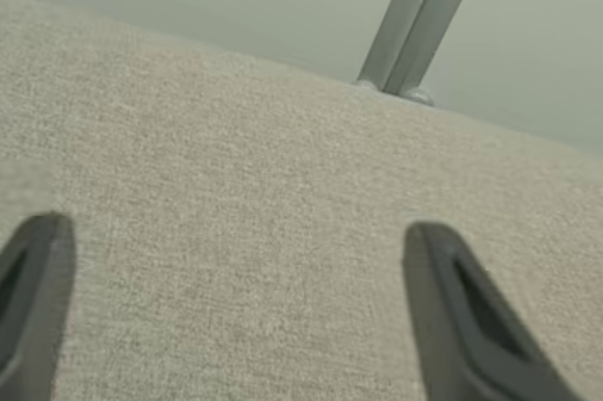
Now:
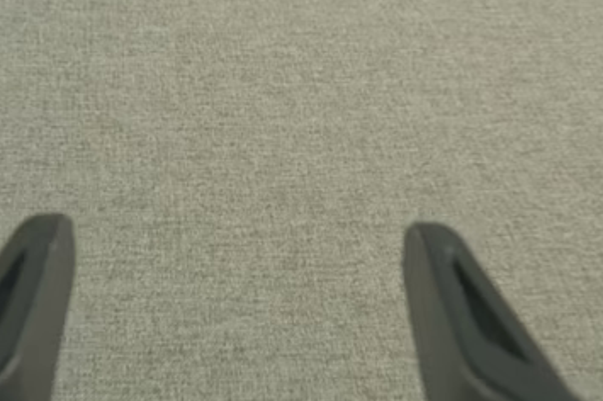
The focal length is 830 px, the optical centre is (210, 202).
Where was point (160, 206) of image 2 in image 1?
[98, 231]
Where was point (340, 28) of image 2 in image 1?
[274, 139]
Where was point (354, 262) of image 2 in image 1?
[243, 305]
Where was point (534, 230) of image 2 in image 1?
[391, 314]
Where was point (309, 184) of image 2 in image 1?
[221, 243]
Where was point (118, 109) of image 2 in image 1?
[80, 156]
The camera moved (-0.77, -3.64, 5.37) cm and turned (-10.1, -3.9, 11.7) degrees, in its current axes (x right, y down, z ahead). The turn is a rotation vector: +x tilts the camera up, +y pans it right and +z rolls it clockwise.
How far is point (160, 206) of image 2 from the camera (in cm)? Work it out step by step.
Same point in image 1: (98, 231)
Lens distortion: small
Corrected for the turn = (98, 231) rotated by (10.1, 3.9, -11.7) degrees = (147, 102)
Disparity in y = 102 - 206 = -104 px
Pixels from centre = 102 - 202 = -100 px
Depth = (focal length * move down - pixels from centre * move ahead) / disparity = (830 * (-3.64) - (-100) * 5.37) / (-104) = (-3021.2 - (-537)) / (-104) = -2484.2 / (-104) = 23.9 cm
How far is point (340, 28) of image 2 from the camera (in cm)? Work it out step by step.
Same point in image 1: (274, 139)
Lens distortion: small
Corrected for the turn = (274, 139) rotated by (10.1, 3.9, -11.7) degrees = (304, -30)
Disparity in y = -30 - 28 = -58 px
Pixels from centre = -30 - 202 = -232 px
Depth = (focal length * move down - pixels from centre * move ahead) / disparity = (830 * (-3.64) - (-232) * 5.37) / (-58) = (-3021.2 - (-1245.84)) / (-58) = -1775.36 / (-58) = 30.6 cm
